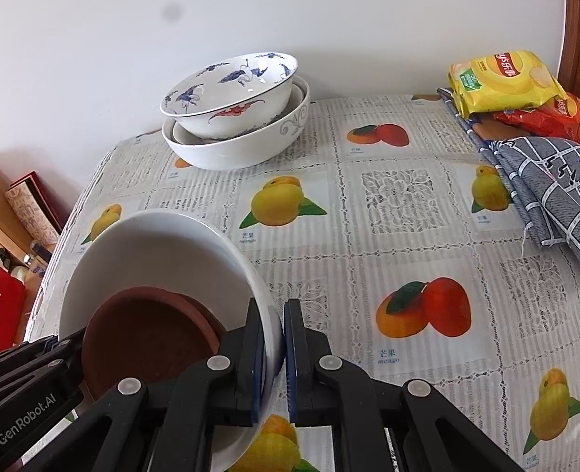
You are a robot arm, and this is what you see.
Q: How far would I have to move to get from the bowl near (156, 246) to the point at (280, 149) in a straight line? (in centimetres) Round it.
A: 22 cm.
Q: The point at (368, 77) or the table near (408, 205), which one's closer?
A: The table near (408, 205).
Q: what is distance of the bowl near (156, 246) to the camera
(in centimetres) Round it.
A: 13 cm.
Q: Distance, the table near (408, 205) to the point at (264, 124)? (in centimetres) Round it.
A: 18 cm.
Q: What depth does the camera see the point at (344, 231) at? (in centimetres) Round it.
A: 27 cm.
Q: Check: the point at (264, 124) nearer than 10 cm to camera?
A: No.
